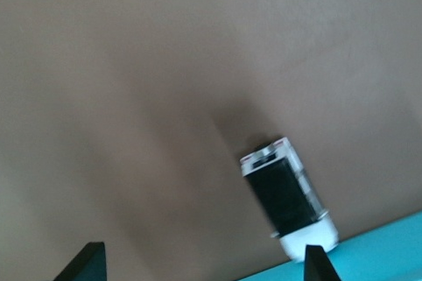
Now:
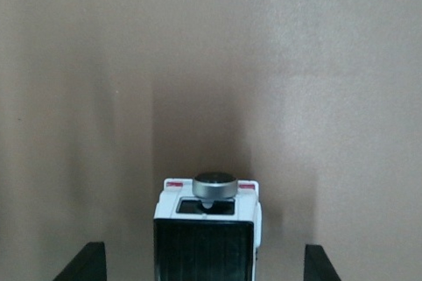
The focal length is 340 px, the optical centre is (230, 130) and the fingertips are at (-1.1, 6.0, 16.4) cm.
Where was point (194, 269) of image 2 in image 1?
[272, 188]
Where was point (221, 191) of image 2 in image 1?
[267, 151]
